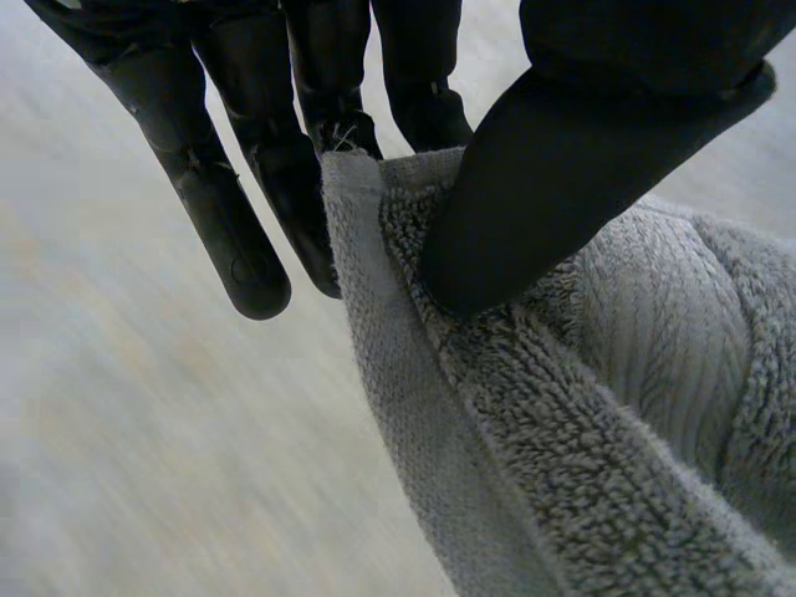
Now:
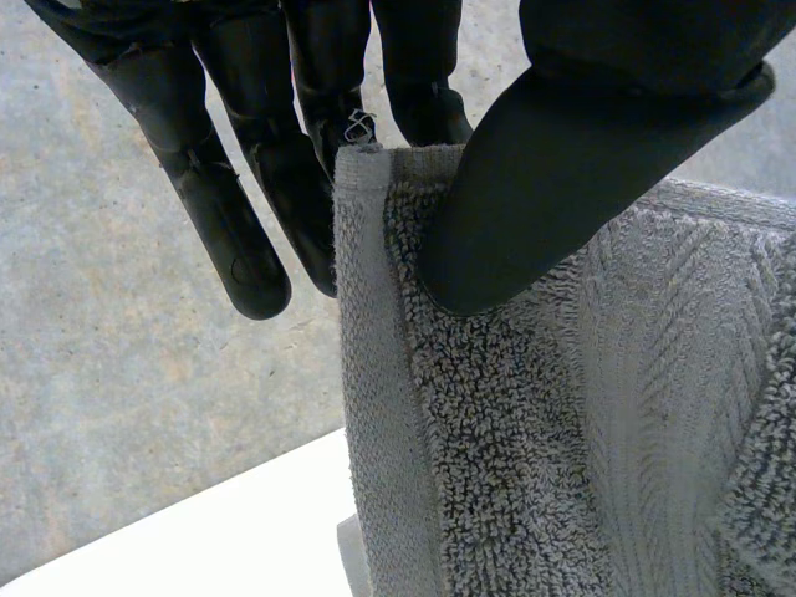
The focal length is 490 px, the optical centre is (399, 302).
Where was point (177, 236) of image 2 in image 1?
[248, 463]
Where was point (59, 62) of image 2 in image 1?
[105, 307]
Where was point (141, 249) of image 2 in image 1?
[211, 488]
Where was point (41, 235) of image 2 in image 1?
[104, 501]
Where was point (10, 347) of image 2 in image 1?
out of view
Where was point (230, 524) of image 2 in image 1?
out of view
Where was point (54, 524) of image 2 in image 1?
out of view
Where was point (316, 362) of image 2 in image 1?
[428, 573]
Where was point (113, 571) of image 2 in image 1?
out of view
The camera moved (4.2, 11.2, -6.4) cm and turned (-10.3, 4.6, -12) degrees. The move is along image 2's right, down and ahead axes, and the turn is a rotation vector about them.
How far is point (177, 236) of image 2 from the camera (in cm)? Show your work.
Same point in image 1: (248, 463)
Lens distortion: small
With the camera's turn undone = (248, 463) rotated by (10.3, -4.6, 12) degrees = (189, 336)
Shift in y = 336 - 236 = 100 px
Pixels from centre = 336 - 302 = 34 px
Depth = (focal length · move down - pixels from centre · move ahead) / shift = (490 · 11.2 - 34 · (-6.4)) / 100 = (5488 - (-217.6)) / 100 = 5705.6 / 100 = 57.1 cm
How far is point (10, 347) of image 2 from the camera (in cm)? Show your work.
Same point in image 1: out of view, so can't triangulate
Depth by eye ≈ 50.7 cm
